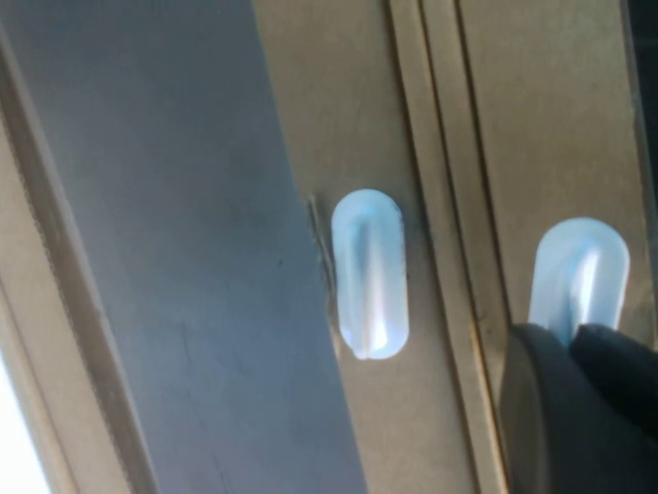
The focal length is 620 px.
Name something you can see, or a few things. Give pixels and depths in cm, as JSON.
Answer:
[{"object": "free handle", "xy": [370, 272], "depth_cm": 14.1}, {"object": "gripped handle", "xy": [578, 272], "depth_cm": 11.9}]

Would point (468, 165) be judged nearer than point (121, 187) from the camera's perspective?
Yes

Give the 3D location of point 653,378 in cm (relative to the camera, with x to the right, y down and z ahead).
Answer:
(4.9, 1.8, 9.2)

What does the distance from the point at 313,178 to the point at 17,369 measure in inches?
4.56

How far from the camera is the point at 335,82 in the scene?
0.14 m

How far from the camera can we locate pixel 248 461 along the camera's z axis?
18.2cm

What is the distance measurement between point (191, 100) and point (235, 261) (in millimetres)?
43

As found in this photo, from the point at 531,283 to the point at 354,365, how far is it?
0.157 ft

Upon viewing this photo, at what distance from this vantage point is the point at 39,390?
0.19m

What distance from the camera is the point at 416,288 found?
14.4 centimetres

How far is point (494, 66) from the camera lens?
124 millimetres

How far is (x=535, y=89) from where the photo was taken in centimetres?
12.3

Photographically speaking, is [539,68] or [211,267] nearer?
[539,68]

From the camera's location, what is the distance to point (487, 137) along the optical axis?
0.421 ft

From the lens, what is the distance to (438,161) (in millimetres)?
134

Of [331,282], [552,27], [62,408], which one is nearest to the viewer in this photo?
[552,27]

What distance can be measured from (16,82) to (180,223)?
5.9 centimetres

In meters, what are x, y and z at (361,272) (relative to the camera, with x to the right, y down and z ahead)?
(0.009, 0.004, 0.141)
